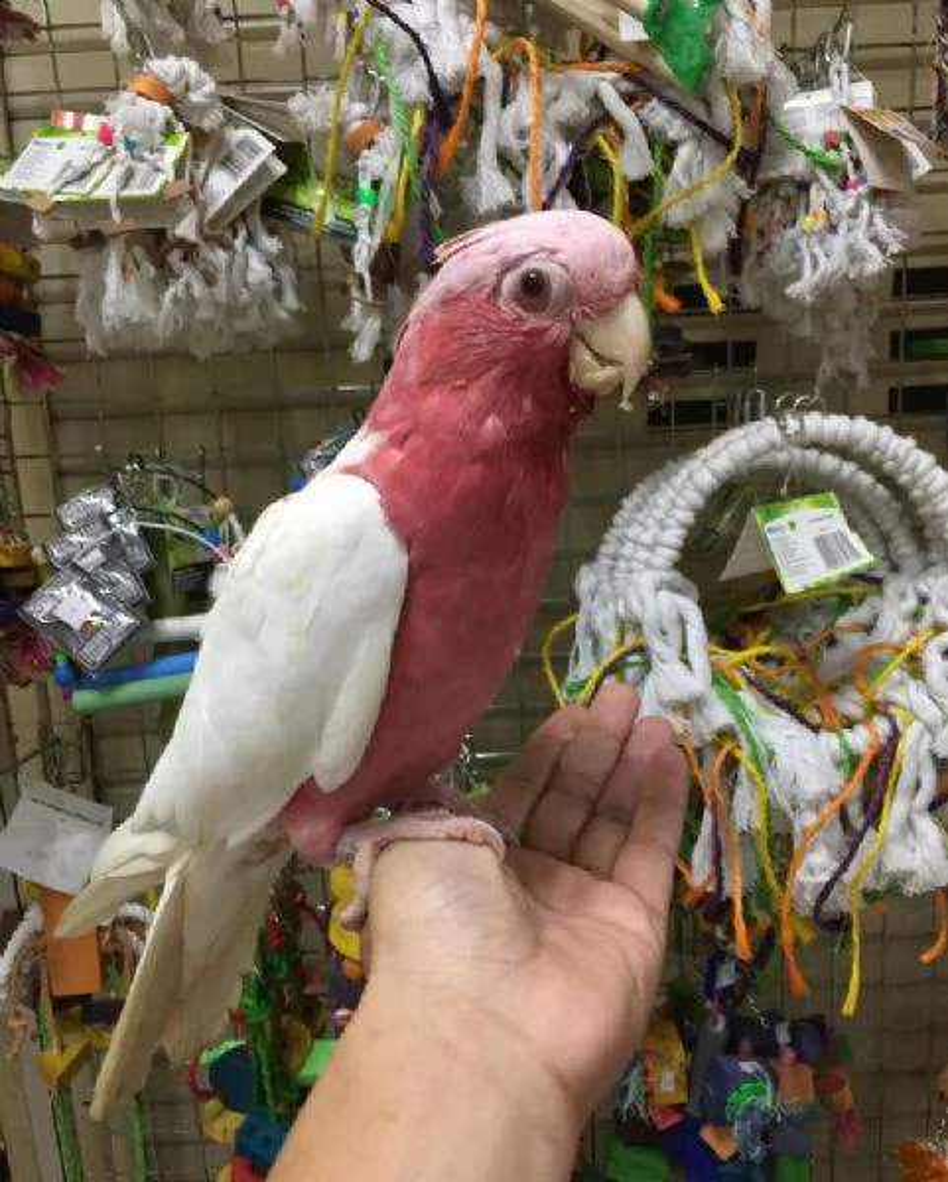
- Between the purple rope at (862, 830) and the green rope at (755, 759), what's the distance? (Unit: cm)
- 6.4 centimetres
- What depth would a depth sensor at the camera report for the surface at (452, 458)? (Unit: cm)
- 65.3 centimetres
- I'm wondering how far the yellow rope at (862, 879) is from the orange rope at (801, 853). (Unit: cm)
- 3.5 centimetres
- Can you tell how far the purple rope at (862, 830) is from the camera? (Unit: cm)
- 81.0 centimetres
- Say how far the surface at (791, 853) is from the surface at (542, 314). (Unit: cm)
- 33.3 centimetres
